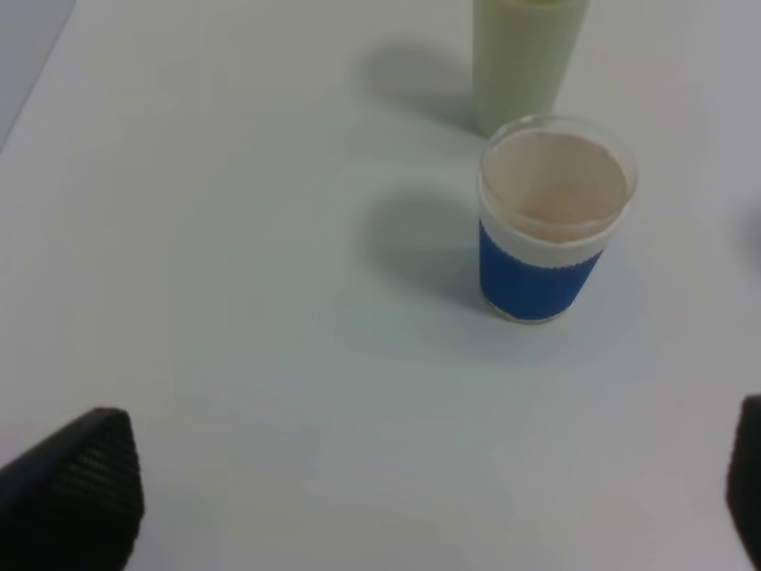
1. Which side should I shove the blue-sleeved cup from, right or left, so it slides out of the frame across the closer side edge?
Left
2. Which of the bottle seen at 524,38 or the blue-sleeved cup has the larger y coordinate if y increases downward in the image?
The blue-sleeved cup
3. Should the operator aim the camera further right or left to frame the bottle seen at 524,38 in the middle?
Right
